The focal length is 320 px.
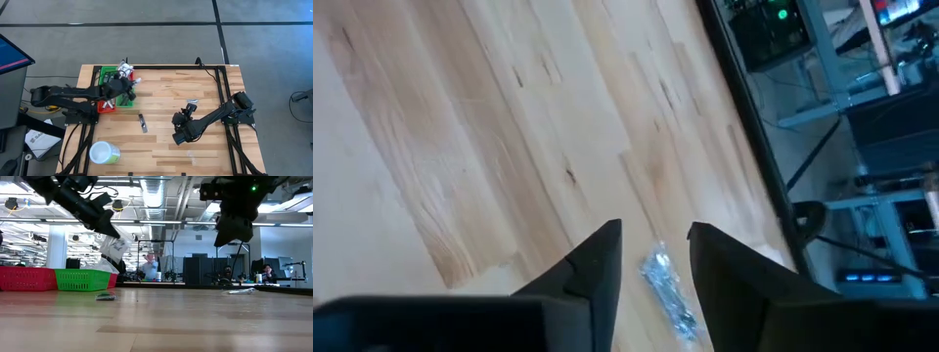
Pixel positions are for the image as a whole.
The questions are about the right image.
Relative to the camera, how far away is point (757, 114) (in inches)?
17.59

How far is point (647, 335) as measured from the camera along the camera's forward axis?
0.252m

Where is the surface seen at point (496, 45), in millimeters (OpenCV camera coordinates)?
(-89, -90, 216)

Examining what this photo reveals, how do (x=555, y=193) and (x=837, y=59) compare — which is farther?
(x=837, y=59)

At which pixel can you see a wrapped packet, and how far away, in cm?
(667, 291), 27.4 cm

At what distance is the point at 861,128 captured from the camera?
4.073m

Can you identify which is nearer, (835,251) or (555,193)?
(555,193)

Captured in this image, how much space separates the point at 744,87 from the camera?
440mm

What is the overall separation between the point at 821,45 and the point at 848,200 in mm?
1480

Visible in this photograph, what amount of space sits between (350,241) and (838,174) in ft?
15.047

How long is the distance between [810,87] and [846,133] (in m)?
1.639

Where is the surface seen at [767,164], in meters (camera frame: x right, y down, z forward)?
(0.201, -0.018, 0.454)

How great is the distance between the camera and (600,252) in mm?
79

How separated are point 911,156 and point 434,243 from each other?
16.629 feet

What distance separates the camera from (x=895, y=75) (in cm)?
230.4

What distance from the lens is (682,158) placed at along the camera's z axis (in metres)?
0.333

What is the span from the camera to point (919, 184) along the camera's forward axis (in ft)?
9.307

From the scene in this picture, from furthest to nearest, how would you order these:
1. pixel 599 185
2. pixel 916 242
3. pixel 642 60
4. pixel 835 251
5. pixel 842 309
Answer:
pixel 835 251, pixel 916 242, pixel 642 60, pixel 599 185, pixel 842 309
